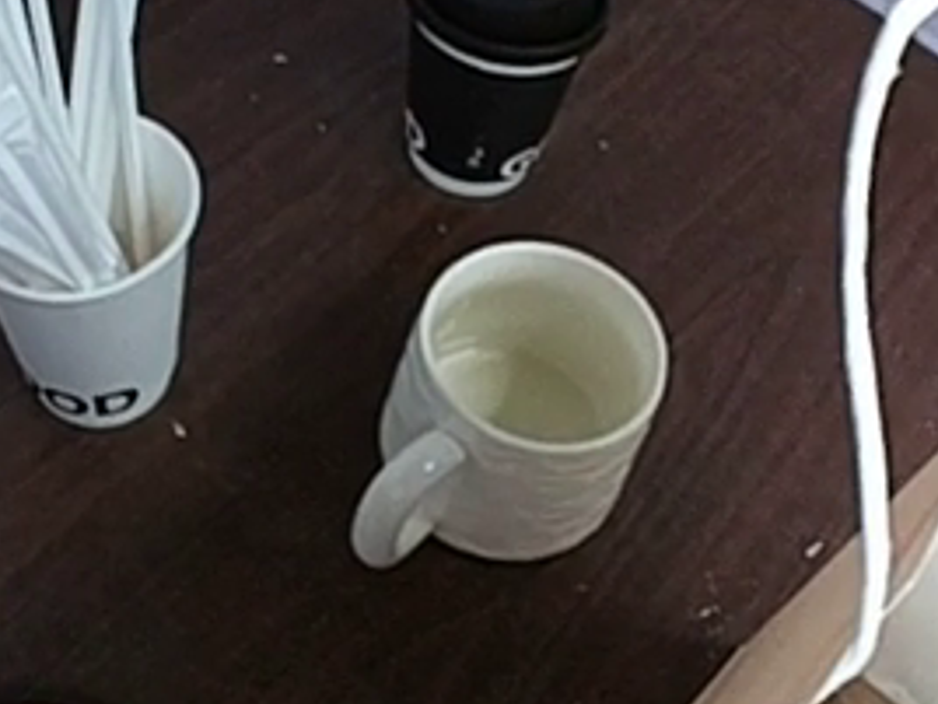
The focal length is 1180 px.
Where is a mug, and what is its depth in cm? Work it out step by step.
Pixel: (530, 383)
Endpoints: (467, 550), (578, 255)
Apparent size = sqrt((578 - 467)**2 + (550 - 255)**2) = 315 px
Physical size ~ 12.0 cm
Depth = focal length * physical size / apparent size = 1180 * 12.0 / 315 = 45.0 cm
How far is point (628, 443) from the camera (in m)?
0.410
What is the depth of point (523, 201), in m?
0.561
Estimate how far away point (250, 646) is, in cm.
43.8
